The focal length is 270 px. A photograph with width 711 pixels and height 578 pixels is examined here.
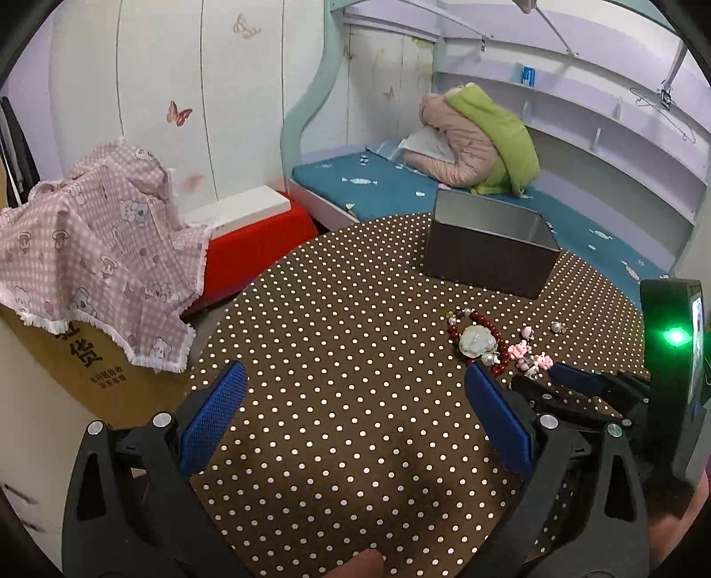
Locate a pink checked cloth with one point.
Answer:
(89, 248)

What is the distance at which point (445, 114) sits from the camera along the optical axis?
1.110m

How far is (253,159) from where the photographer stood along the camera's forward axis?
47.72 inches

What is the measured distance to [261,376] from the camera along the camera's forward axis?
199 millimetres

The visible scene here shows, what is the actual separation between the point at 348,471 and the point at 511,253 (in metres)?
0.241

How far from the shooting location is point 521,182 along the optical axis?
1119mm

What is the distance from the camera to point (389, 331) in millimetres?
236

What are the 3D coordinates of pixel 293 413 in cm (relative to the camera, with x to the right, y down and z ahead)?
(-4.6, 9.2, 17.9)

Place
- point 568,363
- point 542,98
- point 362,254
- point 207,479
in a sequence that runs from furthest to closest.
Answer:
point 542,98 > point 362,254 > point 568,363 > point 207,479

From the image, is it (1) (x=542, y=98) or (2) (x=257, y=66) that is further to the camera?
(1) (x=542, y=98)

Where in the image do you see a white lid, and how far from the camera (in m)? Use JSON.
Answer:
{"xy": [248, 222], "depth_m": 1.080}

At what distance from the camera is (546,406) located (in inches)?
4.97

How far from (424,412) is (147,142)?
54.11 inches

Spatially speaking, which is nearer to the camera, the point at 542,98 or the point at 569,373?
the point at 569,373

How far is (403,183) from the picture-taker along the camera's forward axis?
1.226 m

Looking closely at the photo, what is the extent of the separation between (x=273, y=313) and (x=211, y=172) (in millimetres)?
1214

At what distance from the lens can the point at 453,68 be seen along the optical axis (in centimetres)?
134.7

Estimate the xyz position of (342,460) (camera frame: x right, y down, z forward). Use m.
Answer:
(-0.009, 0.115, 0.153)

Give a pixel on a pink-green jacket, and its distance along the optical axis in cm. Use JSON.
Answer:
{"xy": [481, 142], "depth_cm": 104.4}

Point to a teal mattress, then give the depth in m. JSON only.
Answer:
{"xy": [386, 186], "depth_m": 1.186}

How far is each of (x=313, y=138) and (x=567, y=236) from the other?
1.386 meters
